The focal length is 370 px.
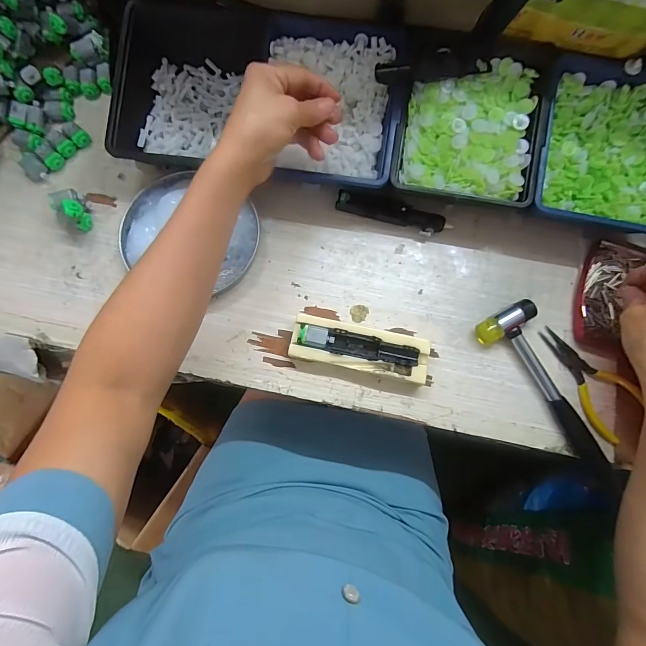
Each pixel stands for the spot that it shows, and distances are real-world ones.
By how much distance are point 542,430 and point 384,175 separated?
0.304 meters

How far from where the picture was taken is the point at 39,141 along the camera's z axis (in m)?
0.423

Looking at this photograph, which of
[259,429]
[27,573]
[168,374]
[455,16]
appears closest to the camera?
[27,573]

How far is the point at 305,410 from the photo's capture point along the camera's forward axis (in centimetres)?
49.7

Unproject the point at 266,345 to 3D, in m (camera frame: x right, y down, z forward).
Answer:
(-0.060, 0.024, 0.389)

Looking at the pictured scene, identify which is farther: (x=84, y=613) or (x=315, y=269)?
(x=315, y=269)

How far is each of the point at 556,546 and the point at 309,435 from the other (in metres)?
0.454

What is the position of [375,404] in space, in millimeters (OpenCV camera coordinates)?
(54, 84, 378)

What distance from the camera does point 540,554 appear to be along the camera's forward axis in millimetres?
626

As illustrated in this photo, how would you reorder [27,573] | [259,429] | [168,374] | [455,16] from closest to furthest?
[27,573], [168,374], [455,16], [259,429]

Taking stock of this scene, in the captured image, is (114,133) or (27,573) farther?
(114,133)

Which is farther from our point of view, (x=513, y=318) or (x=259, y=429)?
(x=259, y=429)

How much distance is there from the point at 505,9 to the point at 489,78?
2.16 inches

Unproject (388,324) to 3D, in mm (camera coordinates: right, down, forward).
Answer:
(71, 1, 397)

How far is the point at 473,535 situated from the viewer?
83.6 cm

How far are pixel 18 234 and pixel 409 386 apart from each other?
1.494 ft

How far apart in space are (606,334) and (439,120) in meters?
0.289

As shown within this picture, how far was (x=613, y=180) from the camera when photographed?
39.0cm

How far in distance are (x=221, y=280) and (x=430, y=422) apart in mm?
266

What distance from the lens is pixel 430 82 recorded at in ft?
1.255

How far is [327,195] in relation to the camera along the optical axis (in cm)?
41.6

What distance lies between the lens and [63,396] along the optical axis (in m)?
0.244

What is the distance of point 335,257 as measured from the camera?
1.342ft
